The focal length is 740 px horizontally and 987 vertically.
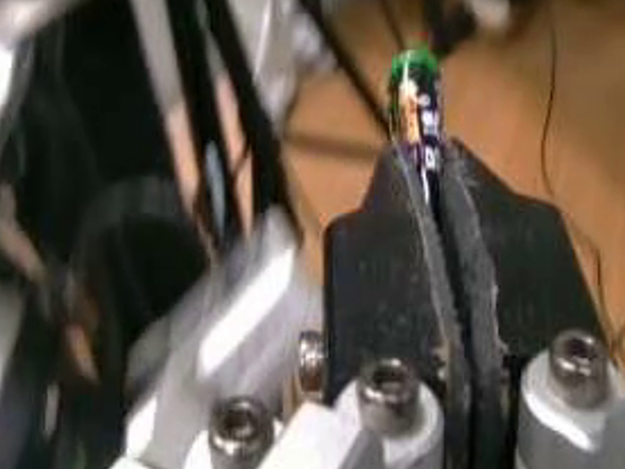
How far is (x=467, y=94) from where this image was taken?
1915mm

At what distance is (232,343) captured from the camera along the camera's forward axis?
0.724 ft

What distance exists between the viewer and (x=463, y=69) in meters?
1.991

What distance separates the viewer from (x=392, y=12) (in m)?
2.183

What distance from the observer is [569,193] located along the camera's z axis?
1.570 m

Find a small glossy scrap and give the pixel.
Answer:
(413, 100)
